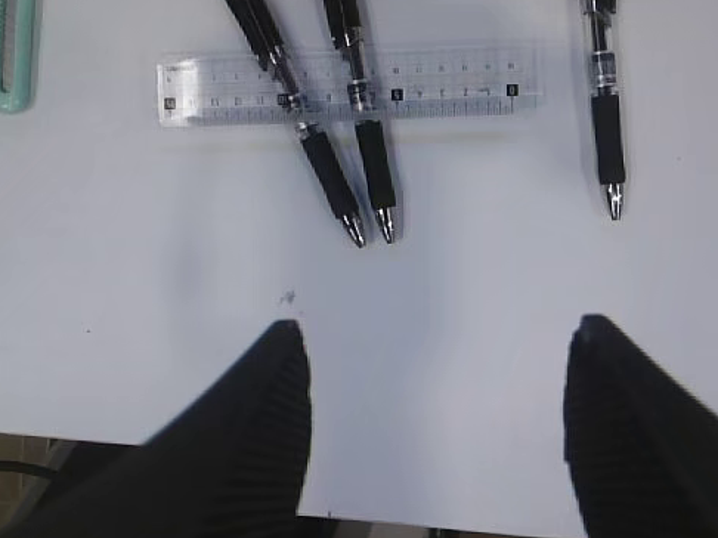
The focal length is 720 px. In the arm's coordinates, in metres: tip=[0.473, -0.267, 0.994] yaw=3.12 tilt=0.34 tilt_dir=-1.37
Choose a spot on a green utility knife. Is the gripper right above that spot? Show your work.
Green utility knife: pixel (16, 59)
Where the gripper would land: (458, 199)
Offset right in the image ≈ -0.199 m
Offset up in the image ≈ 0.063 m
Image right, in the arm's axes = (cos(yaw), sin(yaw)) = (cos(3.12), sin(3.12)) = (-1.000, 0.022)
Image up, in the arm's axes = (-sin(yaw), cos(yaw)) = (-0.022, -1.000)
Move = offset right × image right + offset up × image up = -0.199 × (-1.000, 0.022) + 0.063 × (-0.022, -1.000) = (0.198, -0.067) m
Target = tip + move = (0.473, -0.267) + (0.198, -0.067) = (0.671, -0.334) m
Length of the move = √(0.198² + (-0.067)²) = 0.209 m
Lined up (within 0.02 m)? 0.209 ≥ 0.02, so no
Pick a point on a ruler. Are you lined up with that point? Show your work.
Ruler: pixel (480, 80)
Where the gripper would land: (458, 199)
Offset right in the image ≈ 0.010 m
Offset up in the image ≈ 0.052 m
Image right, in the arm's axes = (cos(yaw), sin(yaw)) = (cos(3.12), sin(3.12)) = (-1.000, 0.022)
Image up, in the arm's axes = (-sin(yaw), cos(yaw)) = (-0.022, -1.000)
Move = offset right × image right + offset up × image up = 0.010 × (-1.000, 0.022) + 0.052 × (-0.022, -1.000) = (-0.011, -0.052) m
Target = tip + move = (0.473, -0.267) + (-0.011, -0.052) = (0.462, -0.319) m
Length of the move = √((-0.011)² + (-0.052)²) = 0.053 m
Lined up (within 0.02 m)? 0.053 ≥ 0.02, so no
